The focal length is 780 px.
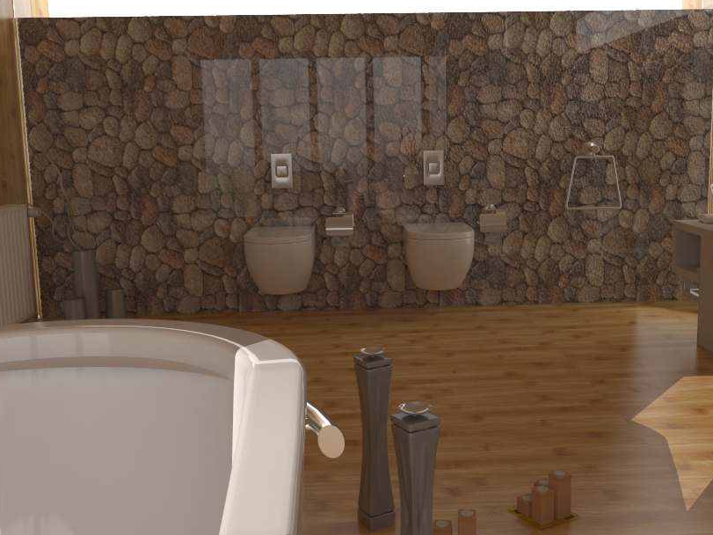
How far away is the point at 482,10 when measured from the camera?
436 centimetres

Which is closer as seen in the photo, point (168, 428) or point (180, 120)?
point (168, 428)

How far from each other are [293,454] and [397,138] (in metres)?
3.63

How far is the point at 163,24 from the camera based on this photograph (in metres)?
4.38

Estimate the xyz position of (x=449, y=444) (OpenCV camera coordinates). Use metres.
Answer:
(0.31, 0.59, 2.63)

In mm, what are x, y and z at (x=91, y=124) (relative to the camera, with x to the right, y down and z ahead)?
(-1502, -813, 4474)

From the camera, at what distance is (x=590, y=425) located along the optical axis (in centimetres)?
275

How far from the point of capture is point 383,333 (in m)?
4.11

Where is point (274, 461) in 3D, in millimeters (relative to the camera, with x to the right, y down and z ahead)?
(-102, 244, 993)

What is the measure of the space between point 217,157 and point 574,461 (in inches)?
111

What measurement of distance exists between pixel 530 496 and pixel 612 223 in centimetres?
278

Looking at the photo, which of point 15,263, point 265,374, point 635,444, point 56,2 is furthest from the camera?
point 56,2

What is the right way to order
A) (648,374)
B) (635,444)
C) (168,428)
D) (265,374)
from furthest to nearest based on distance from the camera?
(648,374)
(635,444)
(168,428)
(265,374)

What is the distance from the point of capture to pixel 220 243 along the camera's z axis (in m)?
4.59

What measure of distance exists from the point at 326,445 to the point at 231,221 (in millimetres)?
3430

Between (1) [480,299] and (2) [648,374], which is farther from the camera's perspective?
(1) [480,299]

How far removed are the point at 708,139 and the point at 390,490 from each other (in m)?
3.38

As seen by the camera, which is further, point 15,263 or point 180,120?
point 180,120

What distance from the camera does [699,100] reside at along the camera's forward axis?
4452 millimetres

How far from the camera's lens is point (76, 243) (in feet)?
15.1

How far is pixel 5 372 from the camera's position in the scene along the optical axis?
145 centimetres

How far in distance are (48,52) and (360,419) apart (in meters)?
2.90

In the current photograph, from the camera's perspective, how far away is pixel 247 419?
3.52 ft
